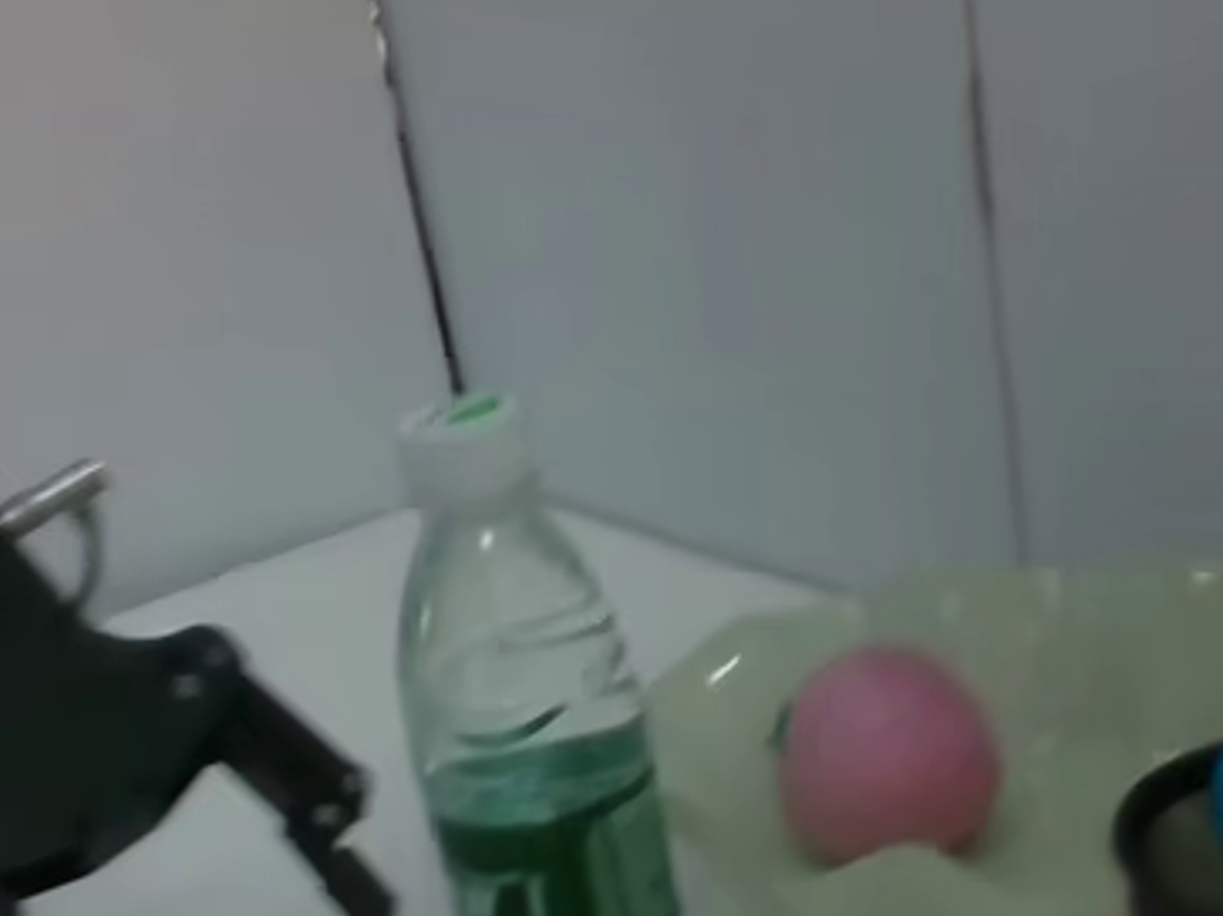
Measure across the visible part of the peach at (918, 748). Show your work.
True span ≈ 6.2 cm
Opposite edges: (778, 761), (996, 741)
Span in the image = √((996 − 778)² + (761 − 741)²) = 219 px
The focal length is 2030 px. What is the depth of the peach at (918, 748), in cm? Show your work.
Depth = focal length × true span / span in the image = 2030 × 6.2 / 219 = 57.5 cm
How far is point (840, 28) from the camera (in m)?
0.68
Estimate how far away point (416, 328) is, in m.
1.01
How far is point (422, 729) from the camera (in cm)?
50.4
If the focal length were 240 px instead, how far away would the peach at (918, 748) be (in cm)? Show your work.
Depth = focal length × true span / span in the image = 240 × 6.2 / 219 = 6.8 cm
